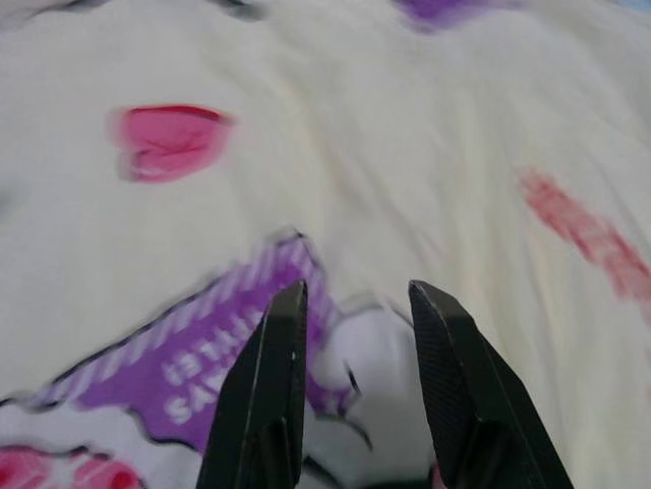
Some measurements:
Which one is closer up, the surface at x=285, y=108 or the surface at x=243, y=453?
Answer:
The surface at x=243, y=453
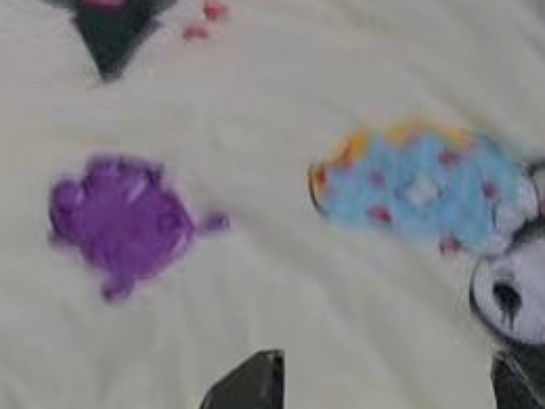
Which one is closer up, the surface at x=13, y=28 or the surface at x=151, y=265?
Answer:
The surface at x=151, y=265
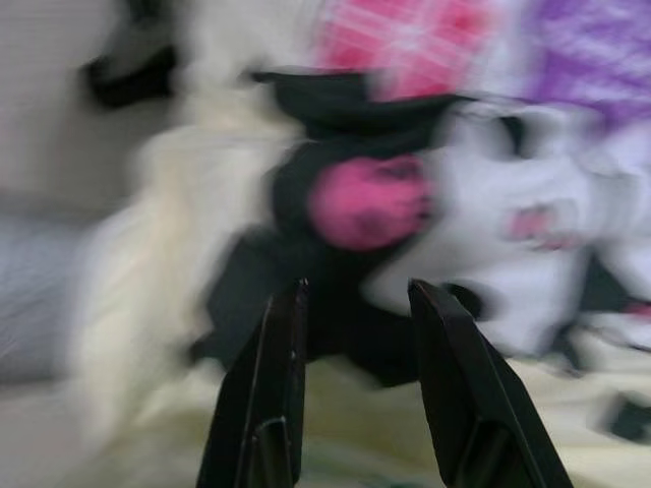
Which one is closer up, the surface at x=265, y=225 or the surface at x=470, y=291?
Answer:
The surface at x=470, y=291
